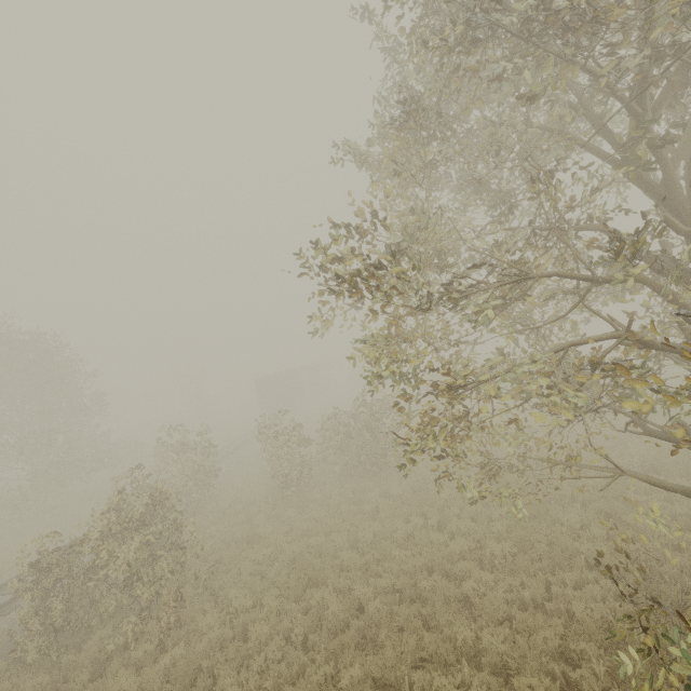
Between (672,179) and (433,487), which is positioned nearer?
(672,179)

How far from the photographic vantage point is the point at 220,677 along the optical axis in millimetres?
7531

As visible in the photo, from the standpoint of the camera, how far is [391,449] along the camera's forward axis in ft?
54.9

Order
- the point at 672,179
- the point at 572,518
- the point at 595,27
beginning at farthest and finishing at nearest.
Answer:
1. the point at 572,518
2. the point at 672,179
3. the point at 595,27

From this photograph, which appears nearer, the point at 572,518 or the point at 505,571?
the point at 505,571

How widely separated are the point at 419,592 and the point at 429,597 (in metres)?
0.34

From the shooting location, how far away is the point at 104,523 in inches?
392

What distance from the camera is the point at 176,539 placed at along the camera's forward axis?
35.9 feet

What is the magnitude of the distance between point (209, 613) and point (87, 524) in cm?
449

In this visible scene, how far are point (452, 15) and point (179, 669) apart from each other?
1392cm

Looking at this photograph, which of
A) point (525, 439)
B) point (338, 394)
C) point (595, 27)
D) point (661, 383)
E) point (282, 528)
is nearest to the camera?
point (661, 383)

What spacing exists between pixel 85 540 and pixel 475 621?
10.4m

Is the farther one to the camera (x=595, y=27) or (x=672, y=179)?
(x=672, y=179)

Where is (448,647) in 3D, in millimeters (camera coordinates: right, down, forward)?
(2042, 5978, 6844)

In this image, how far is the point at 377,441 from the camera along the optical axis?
17469 millimetres

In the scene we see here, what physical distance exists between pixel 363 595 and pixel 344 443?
29.5 feet

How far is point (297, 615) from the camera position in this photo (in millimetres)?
8922

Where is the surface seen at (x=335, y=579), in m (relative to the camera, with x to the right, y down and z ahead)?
(-0.30, 6.77, 10.00)

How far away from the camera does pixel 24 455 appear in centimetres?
1962

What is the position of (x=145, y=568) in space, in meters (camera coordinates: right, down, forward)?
(-5.53, 6.16, 9.55)

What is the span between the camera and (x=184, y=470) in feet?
55.9

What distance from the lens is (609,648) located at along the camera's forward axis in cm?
634
